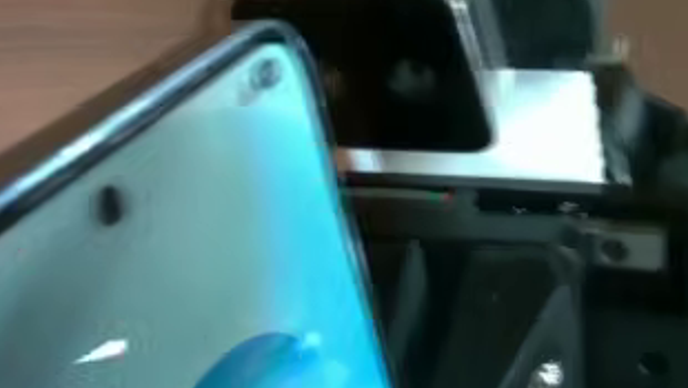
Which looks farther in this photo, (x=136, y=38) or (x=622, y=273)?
(x=136, y=38)

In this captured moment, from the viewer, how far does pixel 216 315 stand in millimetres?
76

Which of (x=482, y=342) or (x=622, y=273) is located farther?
(x=622, y=273)

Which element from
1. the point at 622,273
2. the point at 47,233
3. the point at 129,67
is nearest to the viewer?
the point at 47,233

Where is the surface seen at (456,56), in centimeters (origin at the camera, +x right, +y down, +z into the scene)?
(1.9, -2.3, 12.0)

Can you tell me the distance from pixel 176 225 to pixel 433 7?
6.0cm

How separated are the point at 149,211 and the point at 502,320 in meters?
0.08

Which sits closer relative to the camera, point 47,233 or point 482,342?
point 47,233

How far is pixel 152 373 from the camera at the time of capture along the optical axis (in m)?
0.07

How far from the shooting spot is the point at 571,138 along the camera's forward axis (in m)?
0.15

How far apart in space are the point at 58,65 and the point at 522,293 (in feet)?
1.17

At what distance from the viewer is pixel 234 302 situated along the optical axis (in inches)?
3.08

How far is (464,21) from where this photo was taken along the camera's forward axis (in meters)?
0.11

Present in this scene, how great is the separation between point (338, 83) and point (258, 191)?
5.7 centimetres

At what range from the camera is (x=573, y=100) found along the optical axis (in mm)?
146

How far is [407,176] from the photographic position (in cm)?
16.2

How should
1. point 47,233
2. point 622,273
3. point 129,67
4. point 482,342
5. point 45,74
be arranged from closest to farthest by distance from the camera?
1. point 47,233
2. point 482,342
3. point 622,273
4. point 45,74
5. point 129,67

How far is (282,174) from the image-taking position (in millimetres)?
85

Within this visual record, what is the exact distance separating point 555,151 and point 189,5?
396 millimetres

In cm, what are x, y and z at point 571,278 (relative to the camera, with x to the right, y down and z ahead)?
(4.3, 1.6, 12.9)

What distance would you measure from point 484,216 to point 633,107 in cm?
10.0

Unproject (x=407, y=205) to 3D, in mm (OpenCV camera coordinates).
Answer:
(14, 2, 153)

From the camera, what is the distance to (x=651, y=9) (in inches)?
32.51
